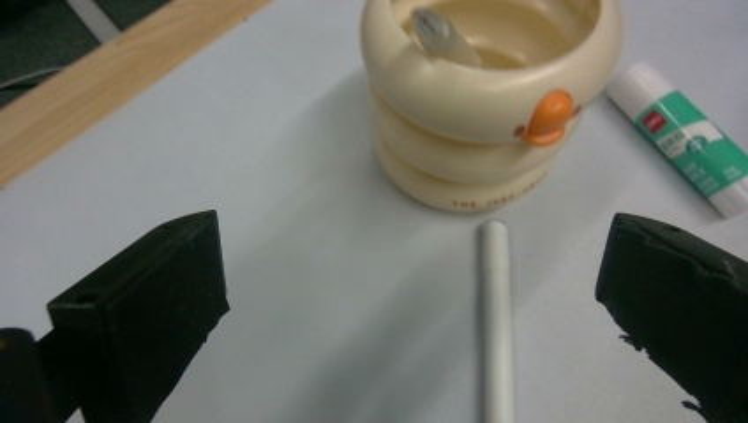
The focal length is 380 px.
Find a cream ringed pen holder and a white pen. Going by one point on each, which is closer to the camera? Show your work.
Cream ringed pen holder: pixel (489, 97), depth ~ 13.1 cm
White pen: pixel (496, 325), depth ~ 18.7 cm
Comparison: 13.1 < 18.7
Closer to the camera: cream ringed pen holder
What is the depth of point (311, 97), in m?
0.257
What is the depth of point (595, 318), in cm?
18.9
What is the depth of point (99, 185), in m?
0.241
